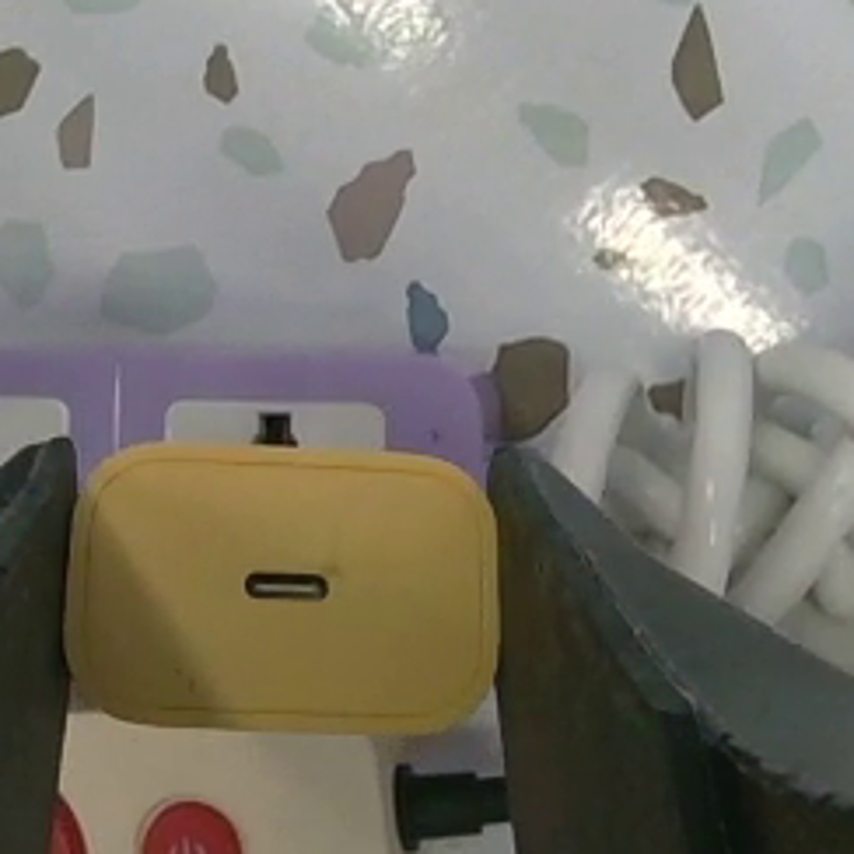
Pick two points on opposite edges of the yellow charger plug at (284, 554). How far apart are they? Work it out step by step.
Real span ≈ 2.7 cm
Edge pixels: (278, 731), (289, 451)
Span in the image = √((289 − 278)² + (731 − 451)²) = 280 px
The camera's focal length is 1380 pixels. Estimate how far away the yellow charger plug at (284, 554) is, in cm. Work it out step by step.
Distance = focal length × real span / span in the image = 1380 × 2.7 / 280 = 13.3 cm
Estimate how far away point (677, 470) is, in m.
0.225
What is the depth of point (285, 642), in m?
0.132
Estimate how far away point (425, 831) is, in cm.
21.6
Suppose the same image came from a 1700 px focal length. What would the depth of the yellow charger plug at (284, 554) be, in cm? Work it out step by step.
Distance = focal length × real span / span in the image = 1700 × 2.7 / 280 = 16.4 cm
